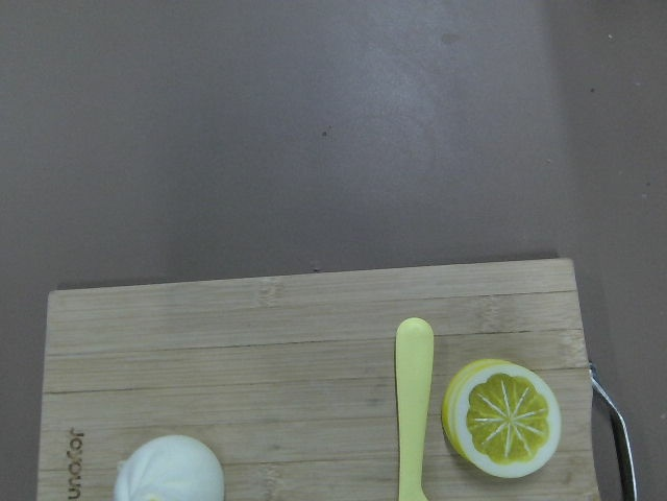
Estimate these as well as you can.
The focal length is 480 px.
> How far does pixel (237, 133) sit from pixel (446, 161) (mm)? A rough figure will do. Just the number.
147
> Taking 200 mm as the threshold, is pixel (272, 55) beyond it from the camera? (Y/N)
Y
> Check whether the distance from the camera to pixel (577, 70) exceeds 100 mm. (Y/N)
Y
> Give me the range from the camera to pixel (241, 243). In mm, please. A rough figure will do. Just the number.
324
